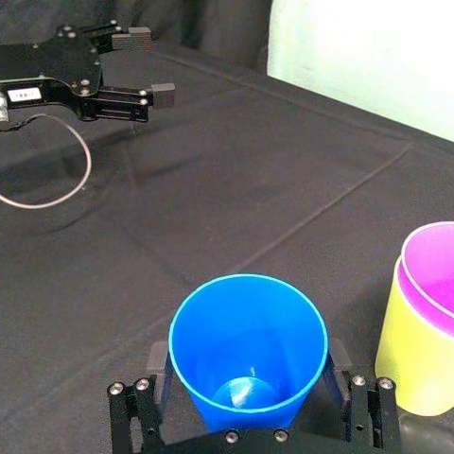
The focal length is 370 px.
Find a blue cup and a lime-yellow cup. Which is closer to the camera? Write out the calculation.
Blue cup: pixel (250, 345), depth ≈ 19.2 cm
Lime-yellow cup: pixel (439, 366), depth ≈ 16.0 cm
Comparison: 16.0 < 19.2
Answer: lime-yellow cup
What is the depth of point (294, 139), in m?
0.434
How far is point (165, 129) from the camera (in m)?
0.465
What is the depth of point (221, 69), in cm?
61.6
